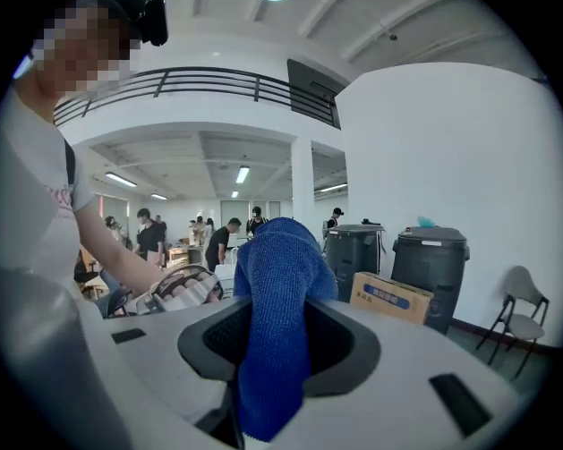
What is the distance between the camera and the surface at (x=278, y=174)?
It's about 3.56m away.

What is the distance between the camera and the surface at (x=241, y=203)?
It's about 5.93m away.

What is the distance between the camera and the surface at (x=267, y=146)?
It's about 2.42m away.

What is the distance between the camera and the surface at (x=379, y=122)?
It's about 1.44m away.

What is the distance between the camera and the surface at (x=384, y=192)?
It's about 1.56m away.

